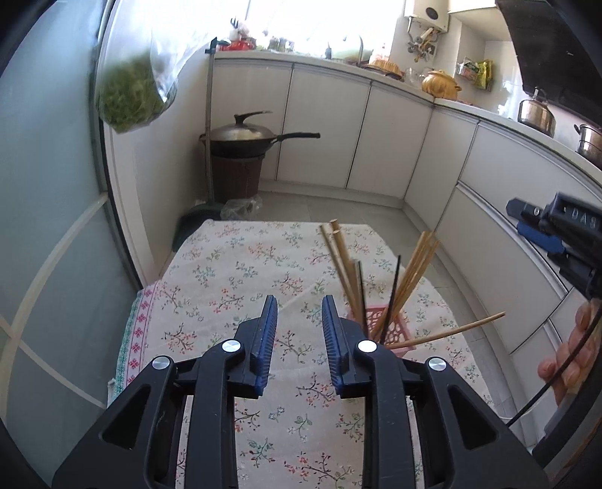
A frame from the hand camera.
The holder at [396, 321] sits 28.6 centimeters from the camera.
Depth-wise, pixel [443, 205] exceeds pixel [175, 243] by 17.0 centimeters.
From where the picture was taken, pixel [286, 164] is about 120.0 centimeters away.
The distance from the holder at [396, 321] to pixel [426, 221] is 106.1 centimeters.
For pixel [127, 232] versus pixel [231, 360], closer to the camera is pixel [231, 360].
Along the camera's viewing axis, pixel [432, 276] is 95.1 centimeters out.
